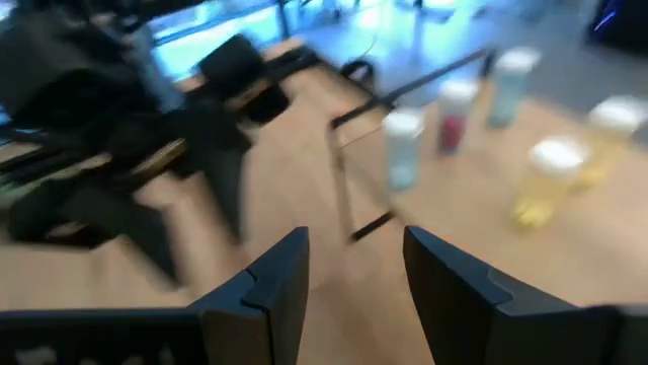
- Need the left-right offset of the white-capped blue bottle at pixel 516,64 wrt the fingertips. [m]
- 0.141 meters to the right
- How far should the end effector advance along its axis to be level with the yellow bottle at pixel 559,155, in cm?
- approximately 8.8 centimeters
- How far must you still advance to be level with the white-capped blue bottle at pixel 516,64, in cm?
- approximately 18.8 centimeters
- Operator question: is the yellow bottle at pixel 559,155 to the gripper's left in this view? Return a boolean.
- false
